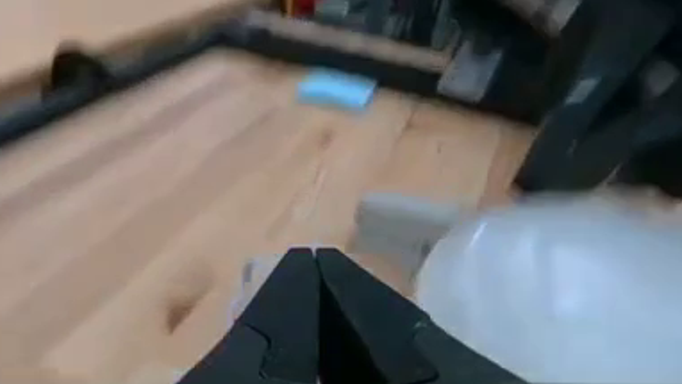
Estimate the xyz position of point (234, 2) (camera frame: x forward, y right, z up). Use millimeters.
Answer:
(828, -156, 277)

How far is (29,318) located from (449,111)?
46.6 cm

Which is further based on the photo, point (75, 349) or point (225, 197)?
point (225, 197)

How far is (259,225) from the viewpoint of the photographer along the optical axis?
39.4cm

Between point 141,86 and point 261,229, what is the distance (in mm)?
256

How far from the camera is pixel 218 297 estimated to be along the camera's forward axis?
12.92 inches

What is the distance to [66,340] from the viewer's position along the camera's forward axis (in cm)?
28.2

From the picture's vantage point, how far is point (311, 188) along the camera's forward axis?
1.468ft

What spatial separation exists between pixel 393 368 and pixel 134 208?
354 mm

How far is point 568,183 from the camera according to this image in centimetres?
20.4

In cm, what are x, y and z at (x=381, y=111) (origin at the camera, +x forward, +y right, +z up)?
(60.1, 3.9, 8.2)

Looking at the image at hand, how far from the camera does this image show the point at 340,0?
2.181 meters

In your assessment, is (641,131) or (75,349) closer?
(641,131)

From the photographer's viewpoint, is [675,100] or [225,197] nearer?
[675,100]

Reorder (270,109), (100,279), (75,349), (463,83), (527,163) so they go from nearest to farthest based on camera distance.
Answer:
(527,163) < (75,349) < (100,279) < (270,109) < (463,83)

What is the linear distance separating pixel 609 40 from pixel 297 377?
20.0 centimetres

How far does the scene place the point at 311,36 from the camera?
717 millimetres

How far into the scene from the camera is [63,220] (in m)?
0.362

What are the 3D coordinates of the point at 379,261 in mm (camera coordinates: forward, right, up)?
(383, 23, -45)

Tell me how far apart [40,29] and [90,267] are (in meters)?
0.417

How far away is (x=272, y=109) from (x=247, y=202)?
6.69 inches

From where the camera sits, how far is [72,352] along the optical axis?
0.276 m

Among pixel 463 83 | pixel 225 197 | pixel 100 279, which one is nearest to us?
pixel 100 279
